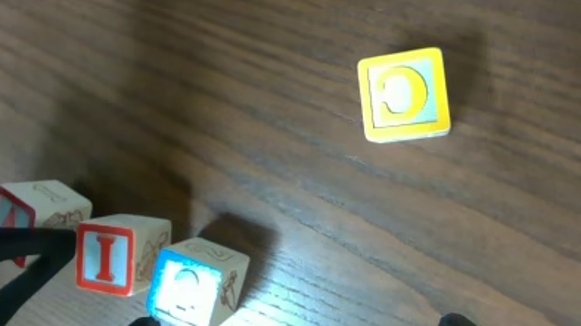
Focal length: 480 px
(1) Could you estimate how far the surface at (157,25) is from the camera?
Solution: Around 23.2cm.
(2) If I'm looking through this camera, how far away is the surface at (201,311)?
Solution: Around 19.1cm.
(3) Where along the depth axis is the surface at (289,204), counting from the camera?
Solution: Around 21.3cm.
(4) Please compute the straight-line distance between the surface at (285,272) and the surface at (136,90).
Solution: Around 11.4cm.
(5) What's the z-distance of the surface at (285,272) from the camera?
Solution: Around 21.4cm.
(6) What is the Euclidean distance between the surface at (157,25) and the surface at (245,47)?
Solution: Around 4.8cm.
